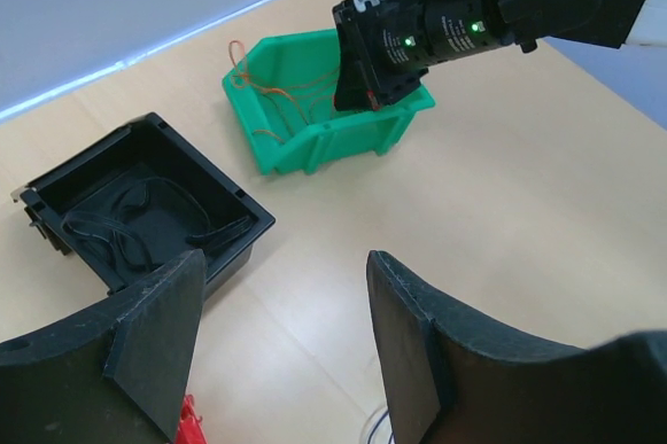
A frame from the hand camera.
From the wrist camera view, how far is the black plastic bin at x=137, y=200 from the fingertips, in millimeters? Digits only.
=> 298
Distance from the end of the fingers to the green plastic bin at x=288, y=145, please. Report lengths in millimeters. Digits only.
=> 275
